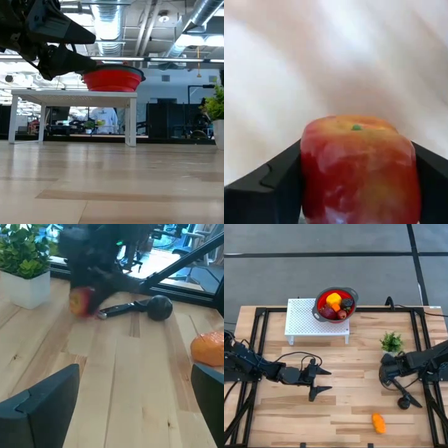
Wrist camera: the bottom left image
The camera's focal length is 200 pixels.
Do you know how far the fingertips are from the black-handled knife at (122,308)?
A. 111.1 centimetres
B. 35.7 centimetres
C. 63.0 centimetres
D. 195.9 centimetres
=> B
